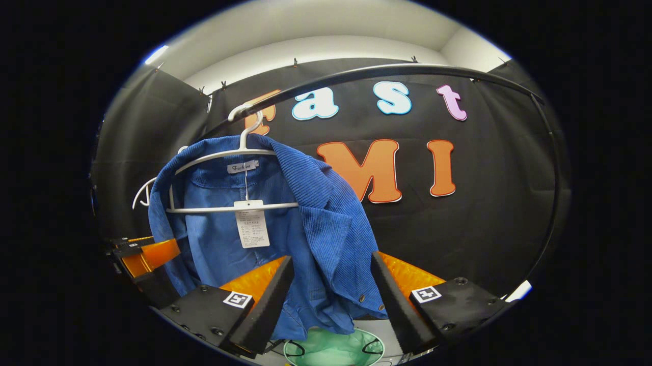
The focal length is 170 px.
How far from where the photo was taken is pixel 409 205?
0.679m

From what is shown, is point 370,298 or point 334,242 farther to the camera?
point 370,298

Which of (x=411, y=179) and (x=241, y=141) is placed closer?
(x=241, y=141)

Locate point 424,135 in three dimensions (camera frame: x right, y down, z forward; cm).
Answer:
(47.8, -28.6, 67.3)

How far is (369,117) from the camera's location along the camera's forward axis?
708 mm

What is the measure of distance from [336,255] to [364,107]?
774 millimetres

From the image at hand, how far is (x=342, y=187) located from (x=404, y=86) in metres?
0.868

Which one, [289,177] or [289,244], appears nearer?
[289,177]

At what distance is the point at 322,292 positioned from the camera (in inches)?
10.51

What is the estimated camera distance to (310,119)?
730 mm

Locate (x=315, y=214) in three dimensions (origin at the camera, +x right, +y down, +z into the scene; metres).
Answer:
(-0.017, 0.044, 0.227)

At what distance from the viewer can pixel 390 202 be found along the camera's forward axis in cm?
69.0

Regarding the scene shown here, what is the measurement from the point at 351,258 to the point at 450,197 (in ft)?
2.306

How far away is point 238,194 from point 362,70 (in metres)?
0.266

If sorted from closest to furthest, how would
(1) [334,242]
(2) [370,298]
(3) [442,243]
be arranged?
(1) [334,242]
(2) [370,298]
(3) [442,243]

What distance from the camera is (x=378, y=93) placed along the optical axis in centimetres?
70.5

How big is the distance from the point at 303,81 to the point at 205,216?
0.899m

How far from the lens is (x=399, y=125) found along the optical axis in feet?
2.263

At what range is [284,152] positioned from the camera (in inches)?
8.88

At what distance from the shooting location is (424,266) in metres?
0.668

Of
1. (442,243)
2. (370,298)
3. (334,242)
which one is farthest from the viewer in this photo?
(442,243)

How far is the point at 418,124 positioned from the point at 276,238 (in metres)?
0.823

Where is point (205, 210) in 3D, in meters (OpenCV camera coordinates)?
(-0.188, 0.042, 0.199)
